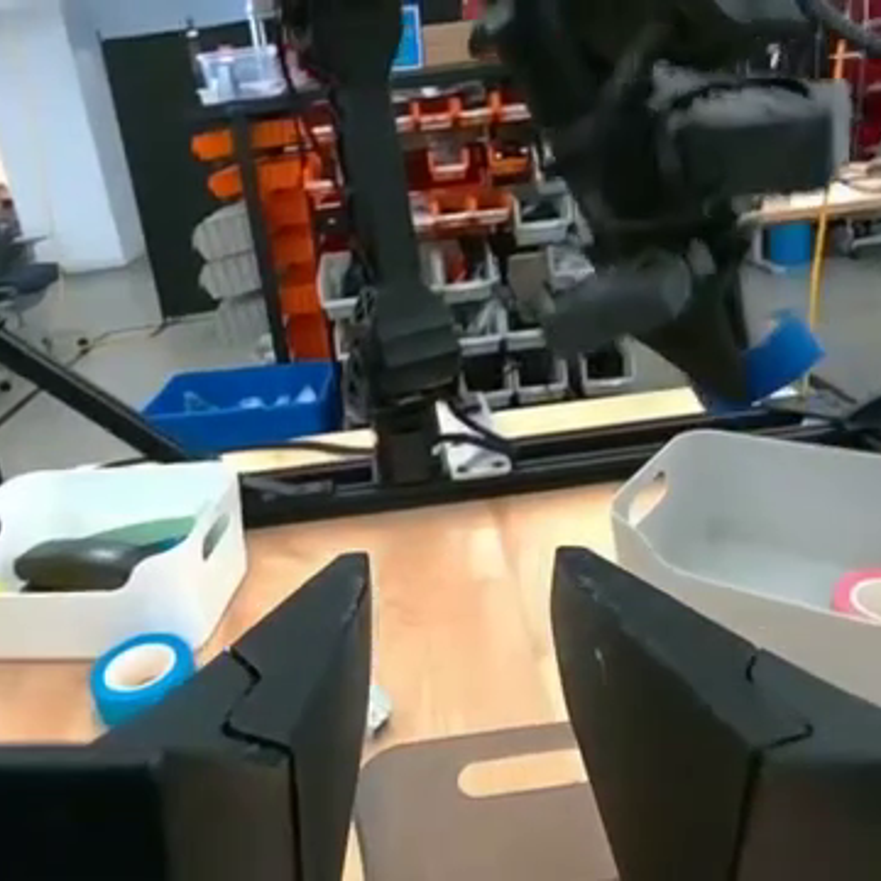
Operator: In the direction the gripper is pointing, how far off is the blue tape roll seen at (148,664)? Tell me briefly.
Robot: The blue tape roll seen at (148,664): 0.305m.
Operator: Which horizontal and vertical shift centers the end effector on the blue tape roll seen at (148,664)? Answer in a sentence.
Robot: Go 0.153m left and 0.238m down.
